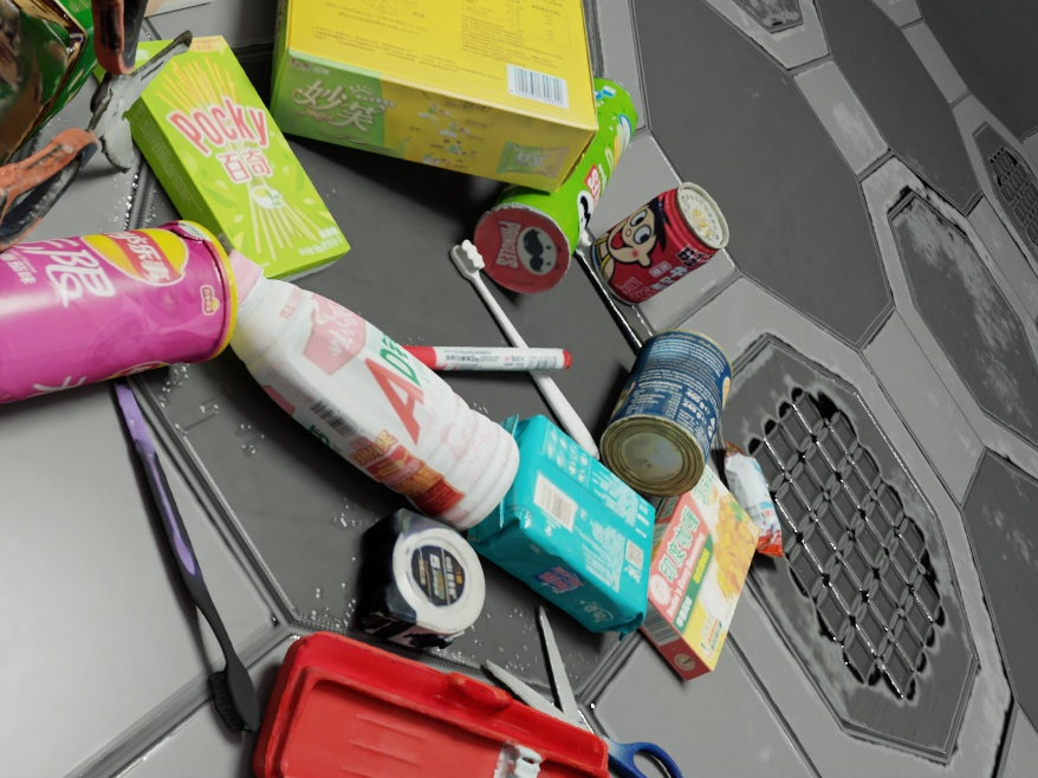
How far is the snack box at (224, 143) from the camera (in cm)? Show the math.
Edges: (167, 62), (299, 277)
True size parallel to the image plane: about 14.7 cm
Apparent size = sqrt((299 - 167)^2 + (277 - 62)^2) = 252 px
Focal length: about 1080 px
Depth = focal length * true size / apparent size = 1080 * 14.7 / 252 = 63.0 cm
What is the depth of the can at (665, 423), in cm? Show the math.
Edges: (706, 336), (638, 492)
True size parallel to the image plane: about 12.4 cm
Apparent size = sqrt((706 - 638)^2 + (492 - 336)^2) = 170 px
Depth = focal length * true size / apparent size = 1080 * 12.4 / 170 = 78.8 cm
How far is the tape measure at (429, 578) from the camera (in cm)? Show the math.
Edges: (415, 512), (415, 648)
True size parallel to the image plane: about 7.4 cm
Apparent size = 648 - 512 = 136 px
Depth = focal length * true size / apparent size = 1080 * 7.4 / 136 = 58.8 cm
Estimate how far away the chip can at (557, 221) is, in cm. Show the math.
Edges: (634, 106), (491, 279)
True size parallel to the image plane: about 17.4 cm
Apparent size = sqrt((634 - 491)^2 + (279 - 106)^2) = 224 px
Depth = focal length * true size / apparent size = 1080 * 17.4 / 224 = 83.9 cm
